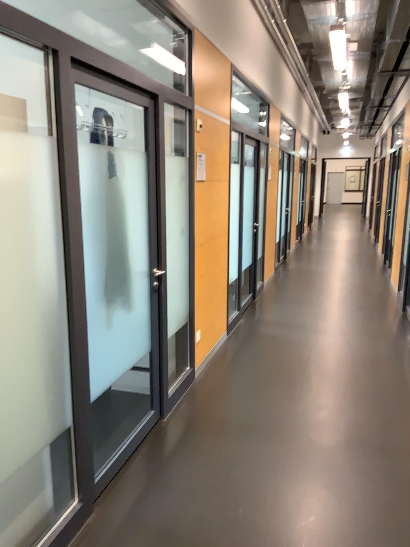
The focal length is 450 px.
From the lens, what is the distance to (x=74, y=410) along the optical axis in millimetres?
2020

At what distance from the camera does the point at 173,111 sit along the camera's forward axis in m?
3.21

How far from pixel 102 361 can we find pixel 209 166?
2.04m

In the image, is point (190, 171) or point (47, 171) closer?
point (47, 171)

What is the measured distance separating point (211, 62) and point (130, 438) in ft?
9.44

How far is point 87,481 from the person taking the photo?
2.17m

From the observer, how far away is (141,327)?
277 centimetres

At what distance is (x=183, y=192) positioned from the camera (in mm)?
3336

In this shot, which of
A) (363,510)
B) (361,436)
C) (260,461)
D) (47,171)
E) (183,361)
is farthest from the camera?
(183,361)

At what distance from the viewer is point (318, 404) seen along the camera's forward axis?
326cm

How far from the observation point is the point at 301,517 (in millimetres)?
2160

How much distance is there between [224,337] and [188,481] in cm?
207

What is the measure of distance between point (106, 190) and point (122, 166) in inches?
9.3

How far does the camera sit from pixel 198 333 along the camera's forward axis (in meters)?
3.83

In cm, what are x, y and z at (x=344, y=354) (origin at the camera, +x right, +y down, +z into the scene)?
(125, 78, 407)

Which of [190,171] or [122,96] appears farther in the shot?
[190,171]

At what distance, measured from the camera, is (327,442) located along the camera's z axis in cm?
278

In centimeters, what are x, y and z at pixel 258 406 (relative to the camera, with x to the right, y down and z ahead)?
(39, 99, 323)

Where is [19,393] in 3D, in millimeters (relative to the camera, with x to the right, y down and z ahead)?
(-688, 467, 1688)

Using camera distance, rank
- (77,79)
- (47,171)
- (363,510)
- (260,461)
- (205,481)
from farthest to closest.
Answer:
(260,461) → (205,481) → (363,510) → (77,79) → (47,171)

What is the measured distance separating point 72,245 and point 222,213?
2274 millimetres

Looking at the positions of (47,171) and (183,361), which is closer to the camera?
(47,171)

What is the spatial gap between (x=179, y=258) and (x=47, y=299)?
5.20 ft
